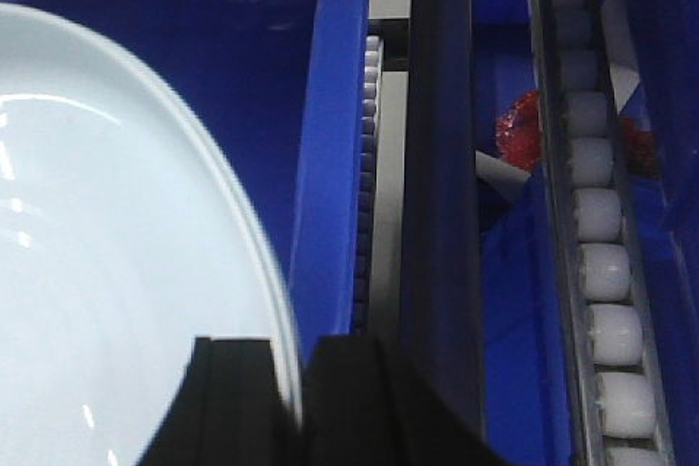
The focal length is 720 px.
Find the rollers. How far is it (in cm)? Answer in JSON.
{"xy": [606, 291], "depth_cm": 39.0}
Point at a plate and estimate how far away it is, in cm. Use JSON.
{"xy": [13, 291], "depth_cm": 17.0}
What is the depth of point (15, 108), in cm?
17.3
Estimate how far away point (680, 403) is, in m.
0.346
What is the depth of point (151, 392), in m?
0.151
